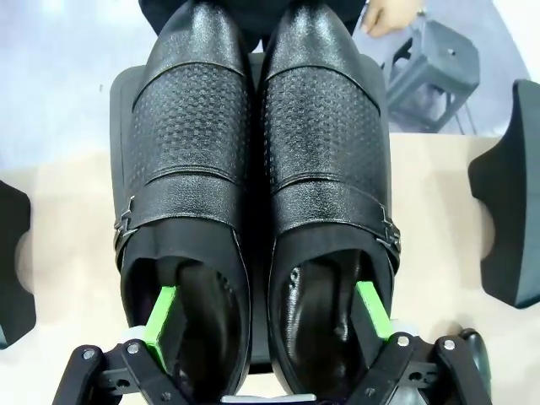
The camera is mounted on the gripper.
**Question:** Please determine how far apart point (441, 109) and point (91, 59) are. Use millimetres. Tell me briefly.
**Answer:** Approximately 1658 mm.

**Question:** Range to point (369, 44), in millimetres? Tell me briefly.
**Answer:** Roughly 1169 mm from the viewpoint.

**Question:** Which object lies further away from the lens, point (413, 35) or point (441, 109)? Answer in a sentence.
**Answer:** Point (441, 109) is more distant.

